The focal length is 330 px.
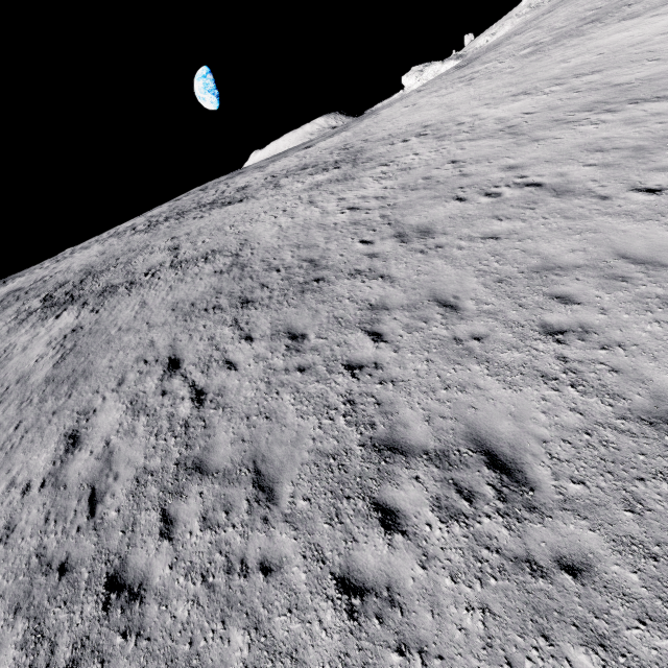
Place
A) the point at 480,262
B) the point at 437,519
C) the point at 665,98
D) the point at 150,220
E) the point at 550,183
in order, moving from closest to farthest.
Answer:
the point at 437,519, the point at 480,262, the point at 550,183, the point at 665,98, the point at 150,220

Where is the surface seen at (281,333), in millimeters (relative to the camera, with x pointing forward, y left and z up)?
(9758, 1540, 15)

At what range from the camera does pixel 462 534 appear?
15.5ft

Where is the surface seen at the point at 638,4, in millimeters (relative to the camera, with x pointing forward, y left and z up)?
(19281, -17564, 19010)

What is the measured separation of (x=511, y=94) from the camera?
18547 mm

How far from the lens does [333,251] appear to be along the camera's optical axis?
12.7 metres

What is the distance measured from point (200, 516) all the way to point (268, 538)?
153 centimetres

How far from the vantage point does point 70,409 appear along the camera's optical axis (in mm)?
10273

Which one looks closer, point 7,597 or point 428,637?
point 428,637

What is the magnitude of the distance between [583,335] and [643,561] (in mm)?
3794

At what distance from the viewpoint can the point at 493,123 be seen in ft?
54.1

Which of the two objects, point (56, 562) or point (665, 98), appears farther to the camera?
point (665, 98)

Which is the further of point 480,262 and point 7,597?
point 480,262

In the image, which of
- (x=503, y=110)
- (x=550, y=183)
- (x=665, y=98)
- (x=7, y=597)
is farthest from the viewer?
(x=503, y=110)

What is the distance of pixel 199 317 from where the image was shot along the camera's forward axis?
40.3 feet

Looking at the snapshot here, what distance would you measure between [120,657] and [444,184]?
1585 centimetres

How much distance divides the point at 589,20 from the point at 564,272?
26.0m

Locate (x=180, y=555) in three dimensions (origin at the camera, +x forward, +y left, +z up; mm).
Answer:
(5715, 2634, -3795)

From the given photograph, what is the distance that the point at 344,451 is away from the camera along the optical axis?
20.5 ft

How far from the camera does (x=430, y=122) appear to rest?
21375 millimetres

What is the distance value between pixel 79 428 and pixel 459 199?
14186mm

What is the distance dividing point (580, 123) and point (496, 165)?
3457 mm

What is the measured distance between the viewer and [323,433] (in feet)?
22.0
